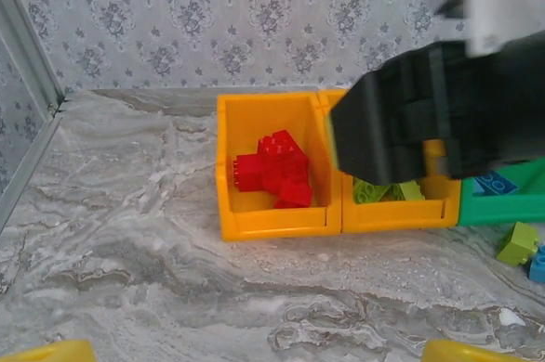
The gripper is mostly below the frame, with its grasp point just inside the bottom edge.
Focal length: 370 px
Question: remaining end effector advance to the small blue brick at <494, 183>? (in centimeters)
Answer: 32.7cm

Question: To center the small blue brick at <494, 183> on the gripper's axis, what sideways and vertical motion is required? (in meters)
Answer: right 0.272m, then down 0.065m

